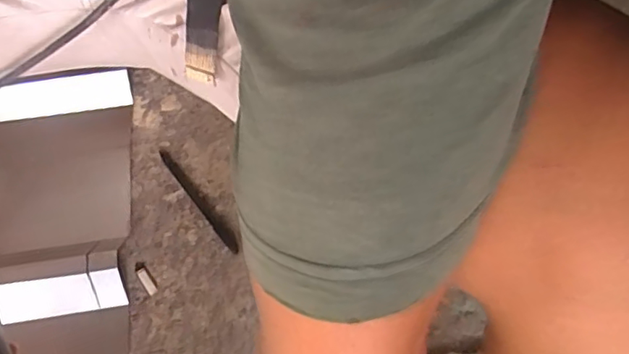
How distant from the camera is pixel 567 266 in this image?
0.191 meters

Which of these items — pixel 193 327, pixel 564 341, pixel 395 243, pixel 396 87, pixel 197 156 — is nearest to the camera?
pixel 396 87

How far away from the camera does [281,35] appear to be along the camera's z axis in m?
0.156

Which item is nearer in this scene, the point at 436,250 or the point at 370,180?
the point at 370,180

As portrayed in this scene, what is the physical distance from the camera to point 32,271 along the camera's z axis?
0.526m

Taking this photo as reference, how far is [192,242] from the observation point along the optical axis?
0.590 meters

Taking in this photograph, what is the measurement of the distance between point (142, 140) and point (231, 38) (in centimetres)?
34.5

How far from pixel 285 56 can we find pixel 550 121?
0.105 metres

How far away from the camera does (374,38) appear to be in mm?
143

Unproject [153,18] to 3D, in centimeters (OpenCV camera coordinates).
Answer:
(-11.9, -11.7, 39.7)

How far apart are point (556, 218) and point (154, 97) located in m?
0.578

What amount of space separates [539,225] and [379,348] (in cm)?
7.3

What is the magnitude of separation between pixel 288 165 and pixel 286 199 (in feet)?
0.041

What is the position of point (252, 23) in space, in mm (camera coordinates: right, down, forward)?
(-19, -47, 165)

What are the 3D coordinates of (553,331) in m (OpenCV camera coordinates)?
(0.091, 0.059, 0.204)

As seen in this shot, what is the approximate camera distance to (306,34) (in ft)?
0.488

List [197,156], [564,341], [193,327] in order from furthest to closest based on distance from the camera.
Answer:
[197,156] > [193,327] > [564,341]

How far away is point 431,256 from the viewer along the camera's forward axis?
18.3cm

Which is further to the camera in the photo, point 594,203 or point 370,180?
point 594,203

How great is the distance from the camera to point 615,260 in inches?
7.11

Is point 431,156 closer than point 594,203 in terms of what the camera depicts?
Yes

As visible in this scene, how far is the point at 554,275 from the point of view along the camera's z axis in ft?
0.642
